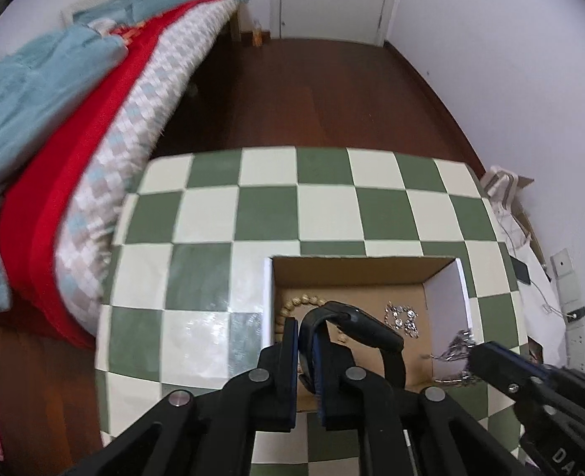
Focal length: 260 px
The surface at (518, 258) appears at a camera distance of 56.8 cm.
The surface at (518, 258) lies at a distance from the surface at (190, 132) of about 137.0 cm.
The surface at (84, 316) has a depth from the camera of 27.2 cm.
